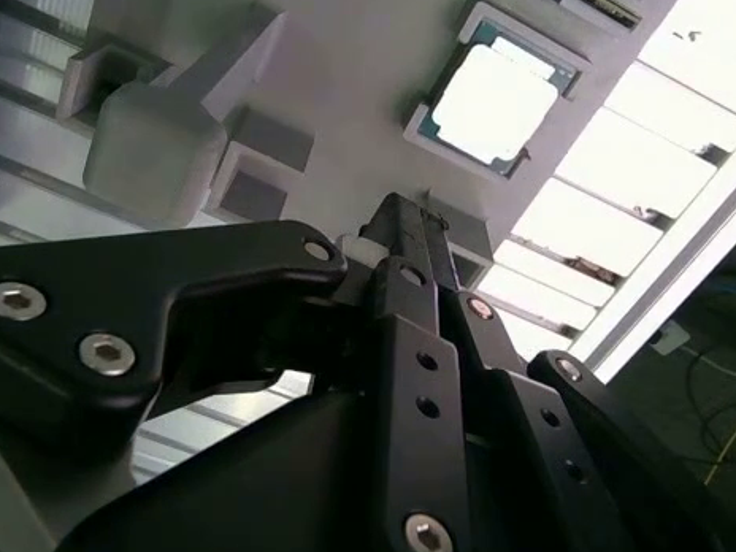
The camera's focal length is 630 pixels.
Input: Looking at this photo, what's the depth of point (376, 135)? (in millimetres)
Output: 291
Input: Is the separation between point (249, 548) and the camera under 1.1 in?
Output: No
